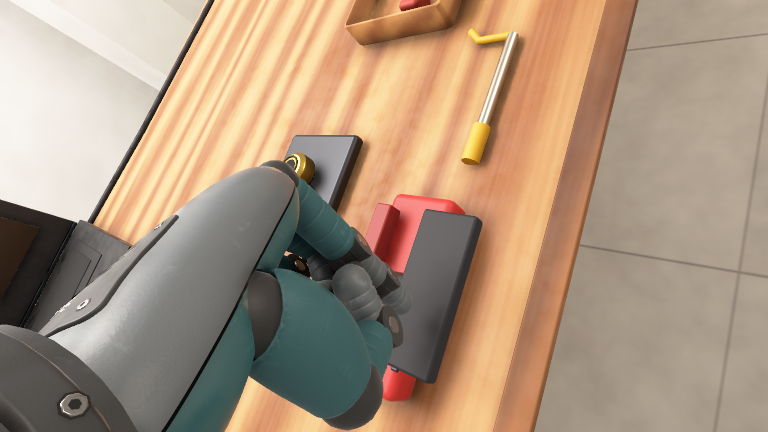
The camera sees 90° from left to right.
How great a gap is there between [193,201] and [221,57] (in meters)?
0.892

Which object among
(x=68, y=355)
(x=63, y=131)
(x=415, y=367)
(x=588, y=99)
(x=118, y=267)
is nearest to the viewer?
(x=68, y=355)

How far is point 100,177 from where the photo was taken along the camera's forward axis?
2214mm

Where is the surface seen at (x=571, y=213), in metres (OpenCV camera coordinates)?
(0.151, -0.002, 0.309)

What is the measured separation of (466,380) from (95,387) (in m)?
0.297

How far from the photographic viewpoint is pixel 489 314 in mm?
322

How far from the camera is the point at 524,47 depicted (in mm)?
401

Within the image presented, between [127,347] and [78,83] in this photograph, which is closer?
[127,347]

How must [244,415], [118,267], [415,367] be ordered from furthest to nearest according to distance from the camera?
1. [244,415]
2. [415,367]
3. [118,267]

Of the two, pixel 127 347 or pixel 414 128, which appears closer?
pixel 127 347

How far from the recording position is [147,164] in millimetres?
893

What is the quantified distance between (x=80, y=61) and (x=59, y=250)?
169.2 cm

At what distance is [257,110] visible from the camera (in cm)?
68.4

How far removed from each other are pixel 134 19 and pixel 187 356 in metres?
2.305

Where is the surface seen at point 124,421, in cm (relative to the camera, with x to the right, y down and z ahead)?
(-4.1, 3.2, 6.0)

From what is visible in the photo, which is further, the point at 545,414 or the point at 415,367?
the point at 545,414

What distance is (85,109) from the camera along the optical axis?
6.954 feet

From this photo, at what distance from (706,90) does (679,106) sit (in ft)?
0.213

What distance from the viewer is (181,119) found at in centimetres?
87.4

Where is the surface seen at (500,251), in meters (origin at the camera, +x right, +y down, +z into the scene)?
(0.102, 0.031, 0.336)

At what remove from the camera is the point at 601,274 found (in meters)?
0.947

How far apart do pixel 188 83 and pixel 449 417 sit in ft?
3.112

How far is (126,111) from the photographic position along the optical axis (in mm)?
2267
